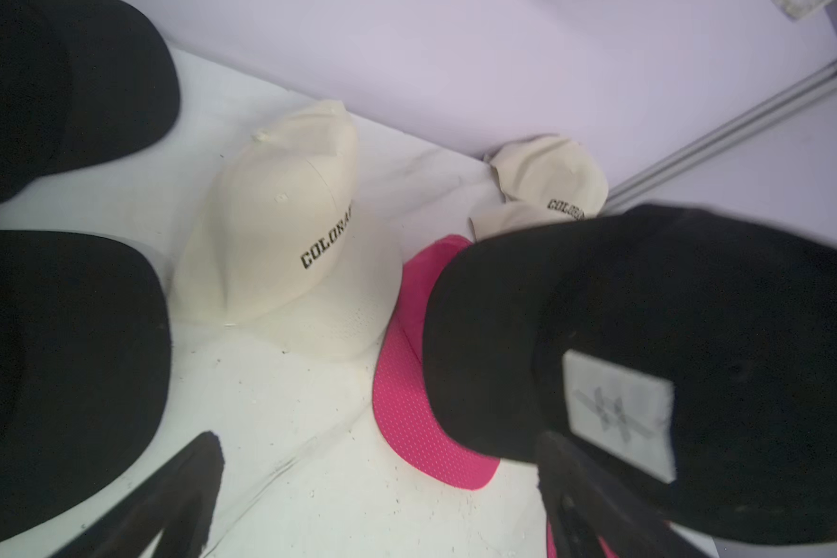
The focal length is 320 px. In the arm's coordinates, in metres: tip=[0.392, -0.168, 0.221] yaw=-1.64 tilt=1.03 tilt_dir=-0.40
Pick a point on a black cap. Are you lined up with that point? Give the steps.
Black cap: at (57, 83)
Where the gripper would land if lowered vertically: (264, 448)
Error right in the picture ≈ -0.210 m
Error up in the picture ≈ 0.251 m
Picture right, in the arm's axes = (cos(yaw), sin(yaw)) = (cos(-1.64), sin(-1.64)) = (-0.069, -0.998)
Picture up, in the arm's axes = (-sin(yaw), cos(yaw)) = (0.998, -0.069)
Move = error right * picture right + error up * picture up = -0.210 * (-0.069, -0.998) + 0.251 * (0.998, -0.069) = (0.265, 0.192) m
New position = tip + move = (0.392, -0.168) + (0.265, 0.192) = (0.657, 0.024) m
Length of the move = sqrt(0.265^2 + 0.192^2) = 0.327 m
Lined up (within 0.02 m)? 0.327 >= 0.02, so no
